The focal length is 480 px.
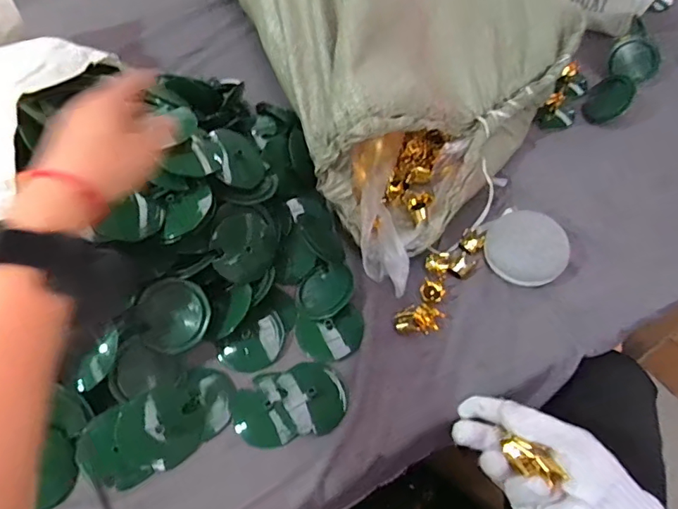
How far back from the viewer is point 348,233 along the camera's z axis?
22.53 inches

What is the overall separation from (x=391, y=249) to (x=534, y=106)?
0.307 m

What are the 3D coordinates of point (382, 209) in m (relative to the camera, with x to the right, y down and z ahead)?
(0.054, -0.056, 0.587)

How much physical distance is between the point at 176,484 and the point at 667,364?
112.4cm

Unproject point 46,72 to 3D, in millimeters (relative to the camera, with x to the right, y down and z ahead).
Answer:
(-305, -190, 508)

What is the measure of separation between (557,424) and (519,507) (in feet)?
0.260

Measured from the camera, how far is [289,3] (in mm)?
622

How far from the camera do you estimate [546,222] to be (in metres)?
0.558

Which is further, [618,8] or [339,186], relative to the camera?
[618,8]

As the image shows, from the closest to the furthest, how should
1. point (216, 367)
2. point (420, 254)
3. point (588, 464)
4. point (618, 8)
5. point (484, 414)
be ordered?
point (588, 464) → point (484, 414) → point (216, 367) → point (420, 254) → point (618, 8)

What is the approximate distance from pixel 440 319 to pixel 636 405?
24.5 centimetres

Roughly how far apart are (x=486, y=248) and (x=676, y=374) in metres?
0.850

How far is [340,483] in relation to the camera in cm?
46.2

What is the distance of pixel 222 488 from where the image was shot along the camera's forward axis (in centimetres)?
45.0

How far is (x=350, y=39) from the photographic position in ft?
1.754

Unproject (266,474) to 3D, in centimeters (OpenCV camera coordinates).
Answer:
(-6.9, 21.0, 45.8)

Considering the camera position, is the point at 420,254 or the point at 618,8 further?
the point at 618,8

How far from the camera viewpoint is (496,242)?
565 millimetres

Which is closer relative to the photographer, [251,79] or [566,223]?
[566,223]

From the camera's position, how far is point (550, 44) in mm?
627

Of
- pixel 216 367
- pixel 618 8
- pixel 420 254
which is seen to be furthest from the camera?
pixel 618 8

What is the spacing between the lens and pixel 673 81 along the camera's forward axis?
851 mm

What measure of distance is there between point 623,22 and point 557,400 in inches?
24.87
